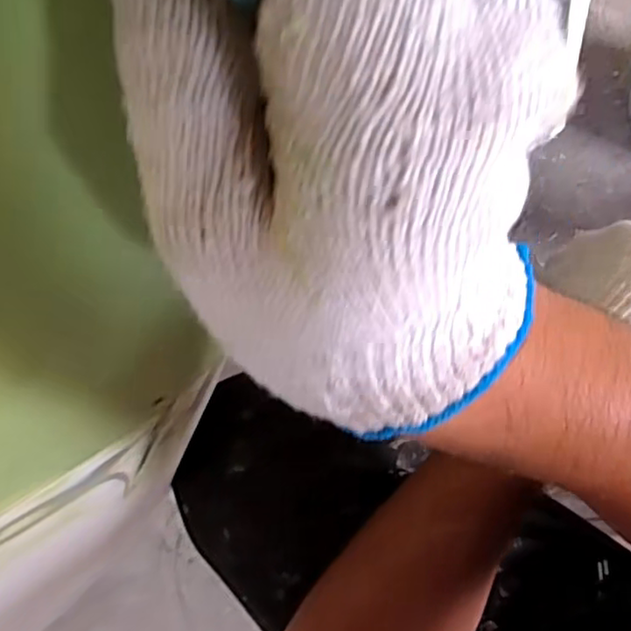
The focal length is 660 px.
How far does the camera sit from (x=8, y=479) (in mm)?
211

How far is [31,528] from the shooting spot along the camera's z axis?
0.792 feet

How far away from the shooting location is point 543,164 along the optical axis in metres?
0.794

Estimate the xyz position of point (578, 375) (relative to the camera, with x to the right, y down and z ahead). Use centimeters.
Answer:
(6.9, 1.5, 16.1)

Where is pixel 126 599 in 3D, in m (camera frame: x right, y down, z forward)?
(-0.199, 0.320, 0.820)

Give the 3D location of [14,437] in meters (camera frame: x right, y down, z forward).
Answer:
(-0.078, 0.032, 0.200)

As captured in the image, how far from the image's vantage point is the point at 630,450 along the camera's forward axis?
0.561 feet

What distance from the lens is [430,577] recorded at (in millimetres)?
322

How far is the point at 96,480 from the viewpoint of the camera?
0.250 metres

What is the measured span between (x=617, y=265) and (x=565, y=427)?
18.9 centimetres

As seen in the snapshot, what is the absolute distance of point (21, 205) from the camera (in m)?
0.150

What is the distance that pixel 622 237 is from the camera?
32.3 centimetres

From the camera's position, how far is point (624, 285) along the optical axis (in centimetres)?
30.9
